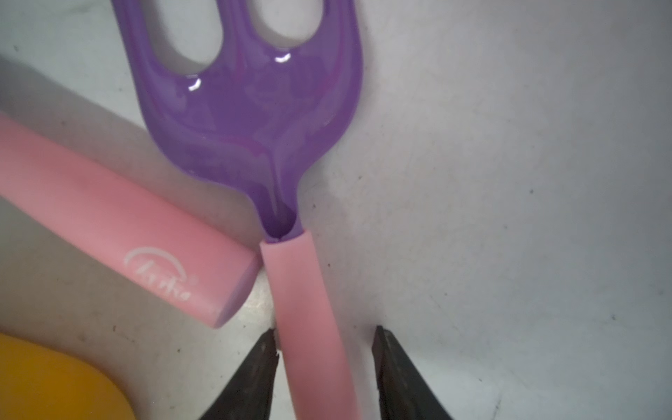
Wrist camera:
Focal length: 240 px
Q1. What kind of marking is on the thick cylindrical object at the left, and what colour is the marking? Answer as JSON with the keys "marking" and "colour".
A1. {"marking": "a curved arc above some lettering", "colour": "white"}

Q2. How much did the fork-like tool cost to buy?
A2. The photo can't show what the tool cost, so I can't tell.

Q3. For alignment with the pink handle located at [305, 309], how should the TCP move sideways and vertically in the tool frame? Answer in mm.
A3. 8 mm to the left and 29 mm up

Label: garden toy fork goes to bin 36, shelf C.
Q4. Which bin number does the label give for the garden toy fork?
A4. The label gives bin 36.

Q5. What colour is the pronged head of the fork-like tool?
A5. The pronged head is purple.

